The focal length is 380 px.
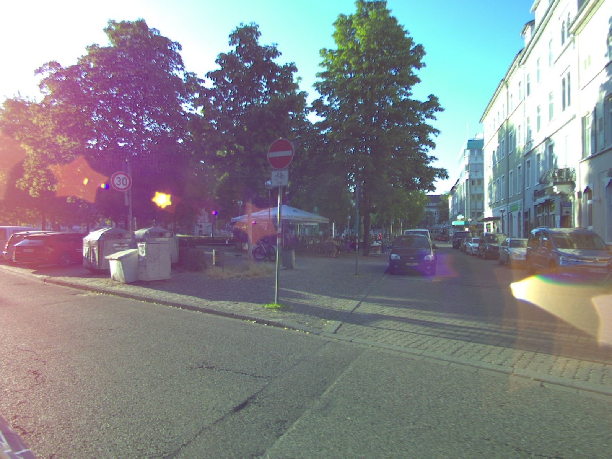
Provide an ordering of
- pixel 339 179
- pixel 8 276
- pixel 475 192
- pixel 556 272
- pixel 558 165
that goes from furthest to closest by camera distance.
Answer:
pixel 475 192 > pixel 558 165 > pixel 339 179 > pixel 8 276 > pixel 556 272

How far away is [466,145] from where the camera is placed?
2996 inches

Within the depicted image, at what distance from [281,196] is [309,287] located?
17.4 metres

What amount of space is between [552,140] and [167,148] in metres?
25.6

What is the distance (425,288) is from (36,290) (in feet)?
34.9

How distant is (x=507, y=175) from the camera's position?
1580 inches

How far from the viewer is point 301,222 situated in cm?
2578

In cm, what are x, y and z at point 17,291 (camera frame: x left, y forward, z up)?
(769, 991, -160)

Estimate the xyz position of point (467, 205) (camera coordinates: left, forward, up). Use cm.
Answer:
(-3183, 7657, 456)

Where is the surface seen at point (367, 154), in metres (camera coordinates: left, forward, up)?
(-3.77, 23.84, 4.53)

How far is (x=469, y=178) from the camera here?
76.1 meters

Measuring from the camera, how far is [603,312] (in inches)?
291

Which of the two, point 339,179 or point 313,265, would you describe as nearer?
point 313,265

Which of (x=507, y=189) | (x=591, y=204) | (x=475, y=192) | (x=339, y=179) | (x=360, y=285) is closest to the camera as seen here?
(x=360, y=285)

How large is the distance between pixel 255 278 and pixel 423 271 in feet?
20.2

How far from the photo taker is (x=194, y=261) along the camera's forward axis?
1306 cm

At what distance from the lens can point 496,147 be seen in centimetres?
4521

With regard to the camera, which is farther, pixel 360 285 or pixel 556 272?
pixel 556 272

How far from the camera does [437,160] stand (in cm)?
2266

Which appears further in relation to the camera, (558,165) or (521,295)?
(558,165)

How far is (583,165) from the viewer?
22.0 m

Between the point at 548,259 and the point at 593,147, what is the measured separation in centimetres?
1123

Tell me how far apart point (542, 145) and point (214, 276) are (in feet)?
91.7
